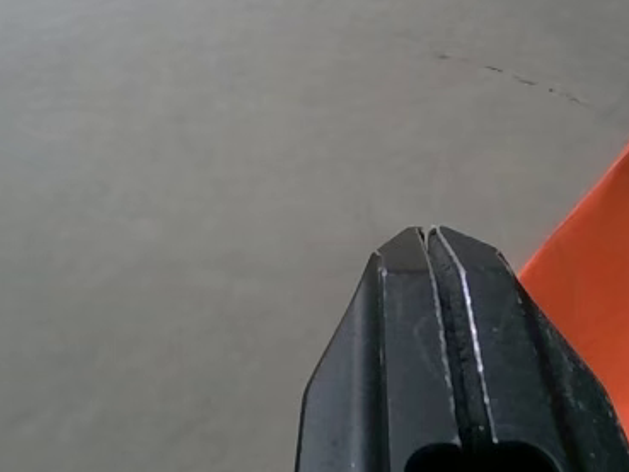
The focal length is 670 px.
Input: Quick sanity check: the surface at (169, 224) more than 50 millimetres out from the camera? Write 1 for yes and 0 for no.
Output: 1
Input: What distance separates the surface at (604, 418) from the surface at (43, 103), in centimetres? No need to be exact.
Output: 10 centimetres
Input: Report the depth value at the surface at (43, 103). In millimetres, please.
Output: 119 millimetres
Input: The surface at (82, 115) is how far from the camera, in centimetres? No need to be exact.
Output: 12 centimetres
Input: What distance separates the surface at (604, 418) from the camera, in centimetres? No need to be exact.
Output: 6 centimetres
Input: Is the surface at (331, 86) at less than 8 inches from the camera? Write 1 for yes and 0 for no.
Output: 1
